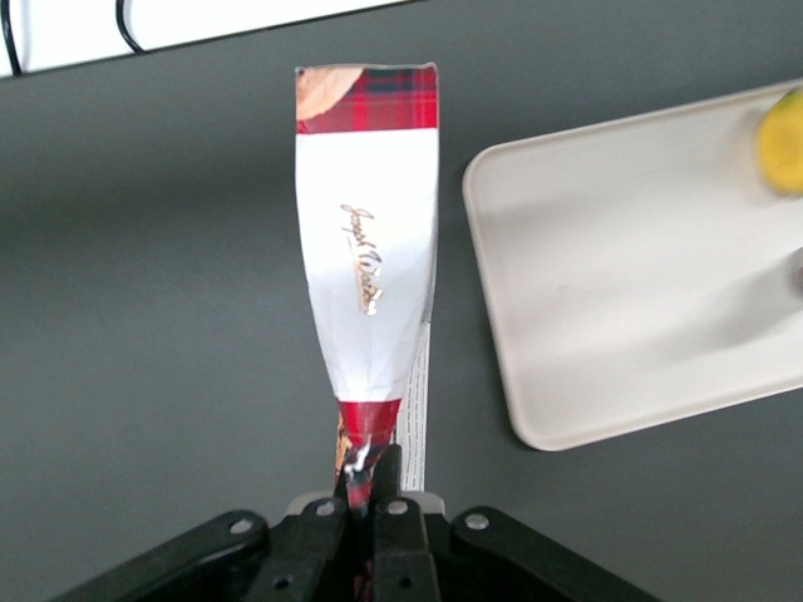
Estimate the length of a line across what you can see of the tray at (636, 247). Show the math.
Actual span ≈ 26.6 cm
Edges: (628, 118), (691, 413)
Apparent span = √((691 − 628)² + (413 − 118)²) = 302 px
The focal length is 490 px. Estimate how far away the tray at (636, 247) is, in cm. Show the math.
Distance from the camera = focal length × actual span ÷ apparent span = 490 × 26.6 ÷ 302 = 43.2 cm
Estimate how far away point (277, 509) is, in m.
0.415
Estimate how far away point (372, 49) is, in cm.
40.3
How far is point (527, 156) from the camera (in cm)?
41.1
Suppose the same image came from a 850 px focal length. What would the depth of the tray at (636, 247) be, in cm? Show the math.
Distance from the camera = focal length × actual span ÷ apparent span = 850 × 26.6 ÷ 302 = 74.9 cm
